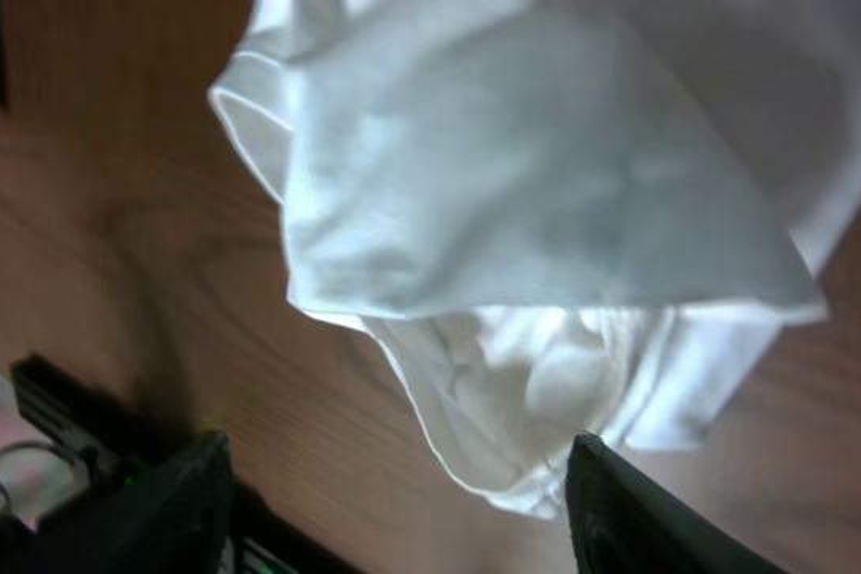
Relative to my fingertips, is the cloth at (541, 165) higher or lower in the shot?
The cloth at (541, 165) is higher in the shot.
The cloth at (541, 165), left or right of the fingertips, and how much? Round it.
That's 3cm to the right.
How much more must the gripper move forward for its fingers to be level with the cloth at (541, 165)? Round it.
4cm in the pointing direction.
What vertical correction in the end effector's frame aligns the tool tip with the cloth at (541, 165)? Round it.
It's 5cm up in the gripper's frame.
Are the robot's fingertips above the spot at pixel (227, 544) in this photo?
Yes.
